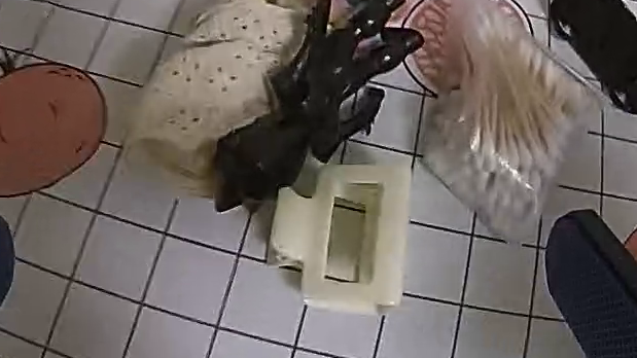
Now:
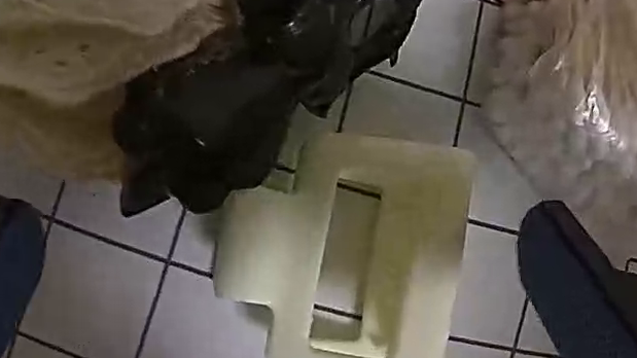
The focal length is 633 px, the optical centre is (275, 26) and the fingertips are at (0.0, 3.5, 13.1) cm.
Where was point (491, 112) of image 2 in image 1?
[429, 158]
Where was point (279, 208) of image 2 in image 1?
[303, 205]
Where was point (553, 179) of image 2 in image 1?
[474, 195]
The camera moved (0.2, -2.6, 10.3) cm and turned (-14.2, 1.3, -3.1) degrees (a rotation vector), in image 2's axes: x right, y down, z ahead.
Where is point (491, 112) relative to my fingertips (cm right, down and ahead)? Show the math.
Match in image 1: (429, 158)
Lens distortion: small
With the camera's turn undone = (429, 158) rotated by (14.2, -1.3, 3.1) degrees = (408, 7)
Parallax in y = 7 - 112 = -105 px
Pixels from centre = 7 - 26 = -19 px
Depth = (focal length * move down - pixels from centre * move ahead) / parallax = (633 * (-2.6) - (-19) * 10.3) / (-105) = (-1645.8 - (-195.7)) / (-105) = -1450.1 / (-105) = 13.8 cm
Right of the camera ≈ 4.9 cm
Down from the camera ≈ 2.0 cm
Offset = (right, down, depth) - fingertips = (4.9, 2.0, 13.8) - (0.0, 3.5, 13.1) = (4.9, -1.5, 0.7) cm
Between the fingers? maybe
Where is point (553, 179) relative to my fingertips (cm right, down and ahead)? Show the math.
Match in image 1: (474, 195)
Lens distortion: large, but it mostly cancels out here
With the camera's turn undone = (474, 195) rotated by (14.2, -1.3, 3.1) degrees = (447, 43)
Parallax in y = 43 - 179 = -136 px
Pixels from centre = 43 - 26 = 17 px
Depth = (focal length * move down - pixels from centre * move ahead) / parallax = (633 * (-2.6) - 17 * 10.3) / (-136) = (-1645.8 - 175.1) / (-136) = -1820.9 / (-136) = 13.4 cm
Right of the camera ≈ 6.5 cm
Down from the camera ≈ 3.6 cm
Offset = (right, down, depth) - fingertips = (6.5, 3.6, 13.4) - (0.0, 3.5, 13.1) = (6.5, 0.1, 0.3) cm
Between the fingers? no
